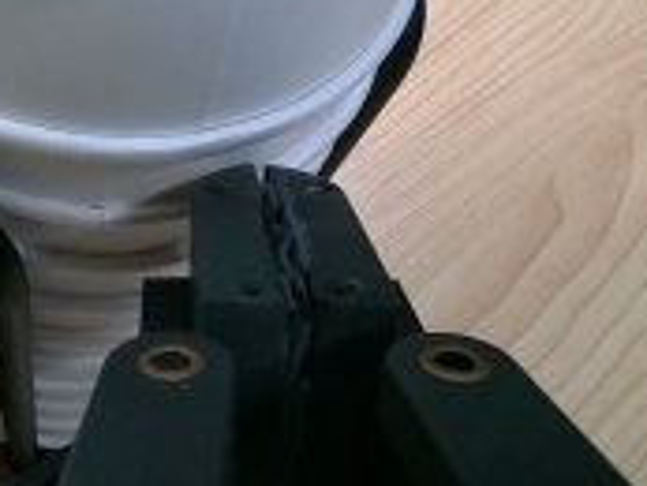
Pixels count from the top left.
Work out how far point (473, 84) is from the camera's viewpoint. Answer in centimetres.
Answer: 31.8cm.
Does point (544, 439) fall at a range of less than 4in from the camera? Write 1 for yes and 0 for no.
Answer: 1
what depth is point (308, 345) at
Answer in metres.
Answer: 0.086m.
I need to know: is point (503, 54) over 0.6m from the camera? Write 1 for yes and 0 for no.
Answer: 0
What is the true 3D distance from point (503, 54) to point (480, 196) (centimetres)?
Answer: 7.3cm.
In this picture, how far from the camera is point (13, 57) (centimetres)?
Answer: 7.4cm.
